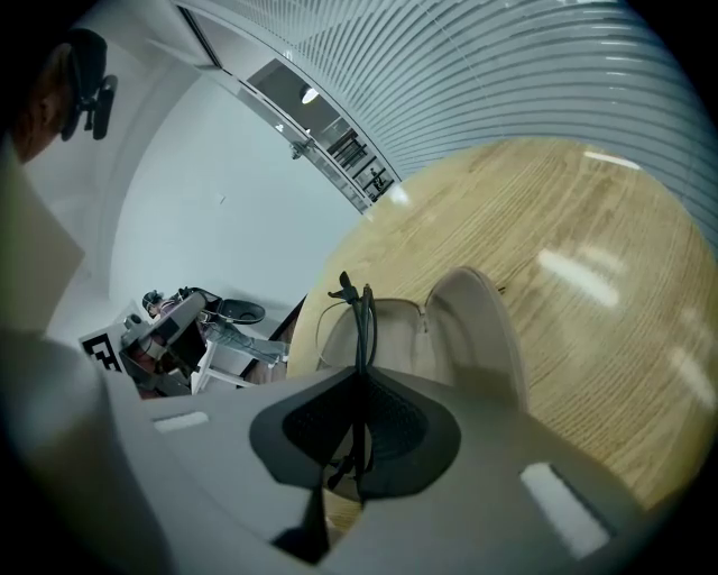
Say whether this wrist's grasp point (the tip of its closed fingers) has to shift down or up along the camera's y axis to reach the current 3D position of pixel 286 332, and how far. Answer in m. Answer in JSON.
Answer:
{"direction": "down", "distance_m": 0.584}

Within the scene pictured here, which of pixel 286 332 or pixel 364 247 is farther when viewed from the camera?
pixel 286 332

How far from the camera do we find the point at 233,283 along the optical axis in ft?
5.565

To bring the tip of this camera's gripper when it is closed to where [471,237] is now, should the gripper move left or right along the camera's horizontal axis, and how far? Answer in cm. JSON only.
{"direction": "right", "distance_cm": 13.9}

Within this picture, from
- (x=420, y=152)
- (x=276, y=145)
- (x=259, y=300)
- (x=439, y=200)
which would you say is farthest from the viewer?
(x=259, y=300)

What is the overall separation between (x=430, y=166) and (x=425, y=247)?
0.927 feet

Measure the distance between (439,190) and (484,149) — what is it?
0.493 ft

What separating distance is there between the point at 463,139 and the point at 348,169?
63.98 inches

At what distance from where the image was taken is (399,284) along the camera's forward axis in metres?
0.215

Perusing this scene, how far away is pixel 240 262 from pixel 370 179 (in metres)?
1.745

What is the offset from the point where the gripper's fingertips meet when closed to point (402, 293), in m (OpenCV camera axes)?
(0.058, -0.041, 0.097)

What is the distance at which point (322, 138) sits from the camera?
1629 millimetres

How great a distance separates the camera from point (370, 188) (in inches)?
74.25

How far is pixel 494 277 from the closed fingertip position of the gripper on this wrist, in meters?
0.149

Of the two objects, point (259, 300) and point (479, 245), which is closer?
point (479, 245)

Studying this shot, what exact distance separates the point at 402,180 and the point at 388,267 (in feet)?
2.396

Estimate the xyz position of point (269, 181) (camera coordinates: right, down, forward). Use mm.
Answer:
(-854, -968, 1348)

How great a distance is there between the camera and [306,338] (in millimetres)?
298

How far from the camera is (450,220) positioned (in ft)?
0.698

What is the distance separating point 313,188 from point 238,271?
121.2cm

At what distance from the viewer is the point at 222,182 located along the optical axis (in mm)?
1190

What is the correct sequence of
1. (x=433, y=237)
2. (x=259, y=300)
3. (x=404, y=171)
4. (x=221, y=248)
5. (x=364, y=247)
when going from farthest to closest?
1. (x=259, y=300)
2. (x=221, y=248)
3. (x=404, y=171)
4. (x=364, y=247)
5. (x=433, y=237)

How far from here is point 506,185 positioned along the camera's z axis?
0.561 feet

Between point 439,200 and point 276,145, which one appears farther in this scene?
point 276,145

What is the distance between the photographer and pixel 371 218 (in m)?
0.393

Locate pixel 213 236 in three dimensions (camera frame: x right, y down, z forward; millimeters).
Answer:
(-1511, -490, 1395)

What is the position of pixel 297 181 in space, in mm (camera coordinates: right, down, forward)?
(-600, -986, 1433)
